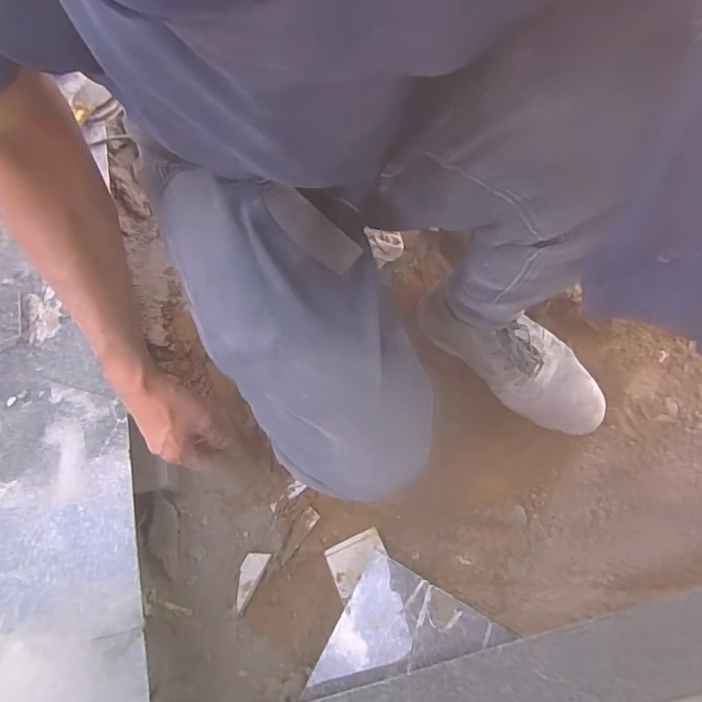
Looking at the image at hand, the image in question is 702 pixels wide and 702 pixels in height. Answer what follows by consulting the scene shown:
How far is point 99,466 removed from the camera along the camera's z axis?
21.87 inches

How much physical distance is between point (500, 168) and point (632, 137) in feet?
0.25

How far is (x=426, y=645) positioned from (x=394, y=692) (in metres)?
0.07

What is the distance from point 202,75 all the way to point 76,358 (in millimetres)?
563

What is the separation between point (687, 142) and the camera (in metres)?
0.17

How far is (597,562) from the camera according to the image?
21.91 inches

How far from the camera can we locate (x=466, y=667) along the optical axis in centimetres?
45.8

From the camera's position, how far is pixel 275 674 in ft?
1.82

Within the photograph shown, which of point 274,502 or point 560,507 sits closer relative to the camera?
point 560,507

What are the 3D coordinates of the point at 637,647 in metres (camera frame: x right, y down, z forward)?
(0.295, 0.305, 0.457)

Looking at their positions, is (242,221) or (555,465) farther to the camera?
(555,465)

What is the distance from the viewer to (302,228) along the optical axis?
1.195ft

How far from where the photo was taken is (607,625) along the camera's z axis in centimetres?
46.7

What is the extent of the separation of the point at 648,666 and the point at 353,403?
413 millimetres

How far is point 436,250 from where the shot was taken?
75.6 cm

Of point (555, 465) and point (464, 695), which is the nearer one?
point (464, 695)

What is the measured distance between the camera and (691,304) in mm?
266

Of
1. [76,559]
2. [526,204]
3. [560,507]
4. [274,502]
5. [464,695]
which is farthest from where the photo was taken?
[274,502]

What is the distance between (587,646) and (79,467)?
1.988 feet

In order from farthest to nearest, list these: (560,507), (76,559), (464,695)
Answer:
1. (560,507)
2. (76,559)
3. (464,695)

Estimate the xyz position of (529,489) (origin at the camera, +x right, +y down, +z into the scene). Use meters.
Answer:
(0.233, 0.181, 0.590)

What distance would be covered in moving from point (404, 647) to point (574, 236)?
48.5cm

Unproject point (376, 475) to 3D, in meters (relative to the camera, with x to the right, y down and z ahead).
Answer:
(0.020, 0.102, 0.369)
